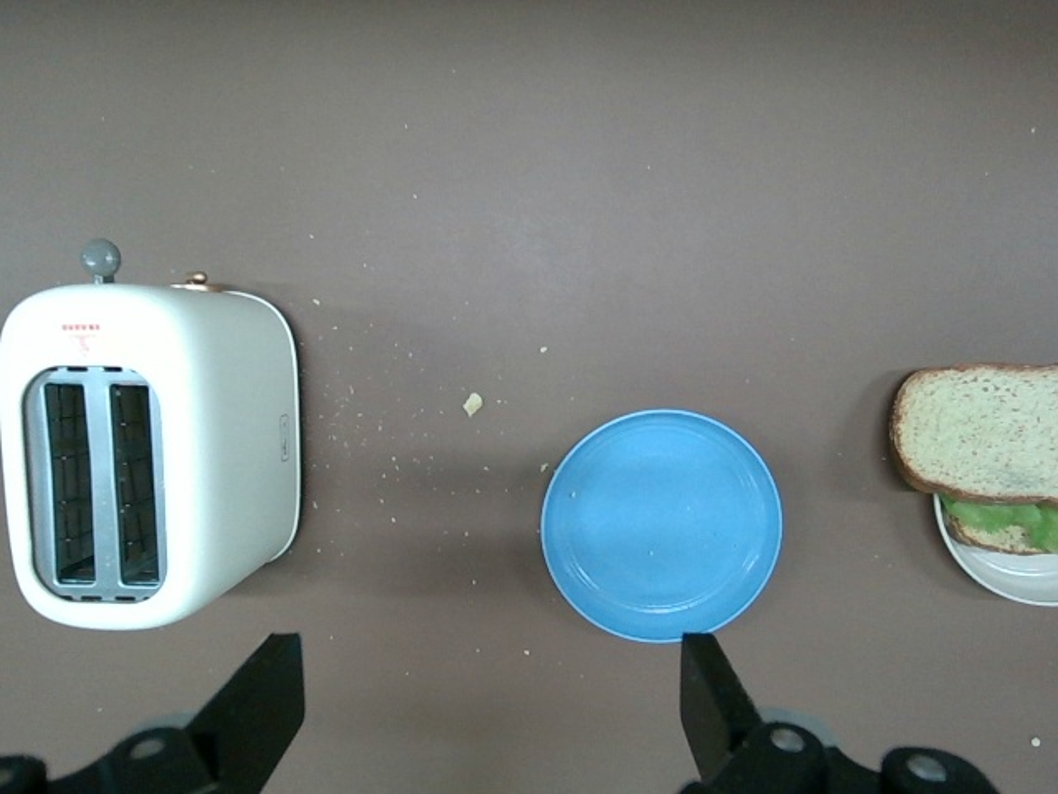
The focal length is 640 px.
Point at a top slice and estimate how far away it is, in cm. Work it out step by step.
Location: (971, 429)
Opposite edges: (973, 366), (973, 500)
Size in the image = 500 − 366 = 134 px
True size ≈ 10.7 cm
Depth = focal length × true size / size in the image = 640 × 10.7 / 134 = 51.1 cm
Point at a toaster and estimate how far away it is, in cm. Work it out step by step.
Location: (152, 425)
Opposite edges: (150, 286), (150, 627)
Size in the image = 627 − 286 = 341 px
True size ≈ 21.5 cm
Depth = focal length × true size / size in the image = 640 × 21.5 / 341 = 40.4 cm
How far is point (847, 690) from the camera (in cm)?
56.2
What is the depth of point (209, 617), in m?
0.57
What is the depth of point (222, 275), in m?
0.54
